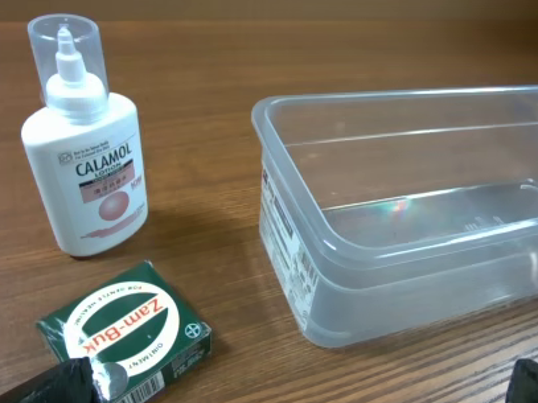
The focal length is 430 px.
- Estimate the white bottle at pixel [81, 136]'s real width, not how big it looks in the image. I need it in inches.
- I'd estimate 2.3 in.
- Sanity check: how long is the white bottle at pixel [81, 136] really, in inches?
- I'd put the white bottle at pixel [81, 136] at 5.3 in.
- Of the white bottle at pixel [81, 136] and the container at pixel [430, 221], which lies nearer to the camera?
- the white bottle
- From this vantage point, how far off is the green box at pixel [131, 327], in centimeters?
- Maybe 21.6 cm.
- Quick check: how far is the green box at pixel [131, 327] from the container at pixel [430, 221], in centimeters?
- Best guess: 23.9 cm.
